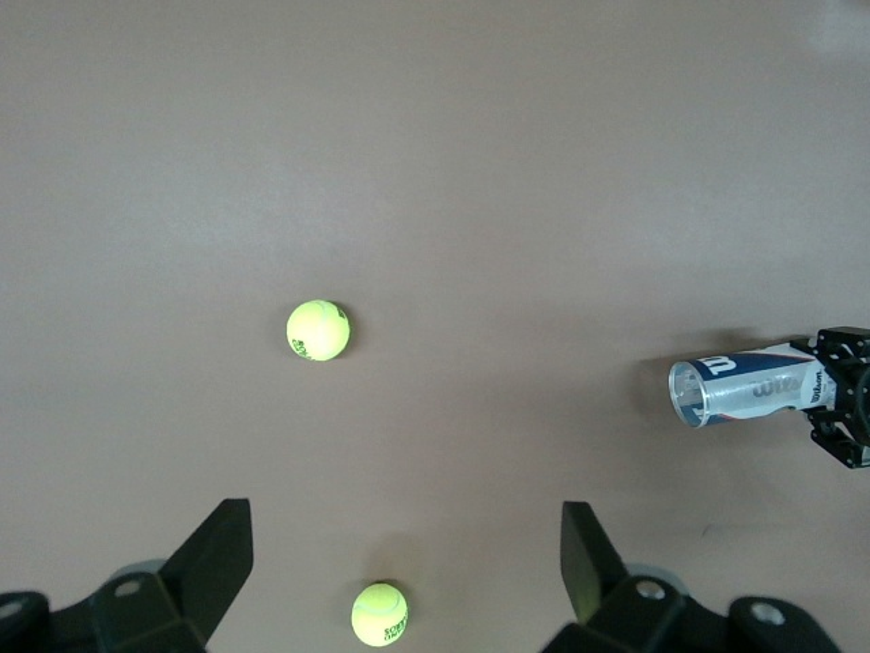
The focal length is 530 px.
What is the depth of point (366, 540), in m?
0.657
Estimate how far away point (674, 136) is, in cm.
60.0
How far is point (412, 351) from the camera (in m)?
0.625
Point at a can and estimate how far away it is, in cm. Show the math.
Location: (751, 384)
Endpoints: (747, 351), (757, 416)
Apparent size = √((757 − 747)² + (416 − 351)²) = 66 px
Real size ≈ 6.8 cm
Distance from the camera = focal length × real size / apparent size = 530 × 6.8 / 66 = 54.6 cm
